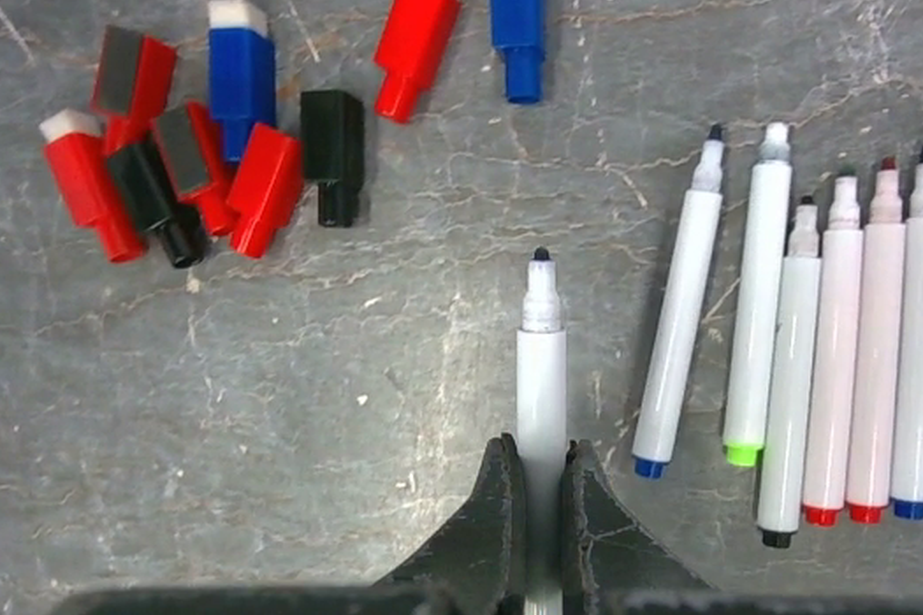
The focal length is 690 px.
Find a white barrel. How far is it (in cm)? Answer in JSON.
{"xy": [883, 250], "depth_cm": 15.7}
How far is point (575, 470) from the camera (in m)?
0.122
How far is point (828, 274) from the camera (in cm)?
16.0
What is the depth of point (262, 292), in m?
0.193
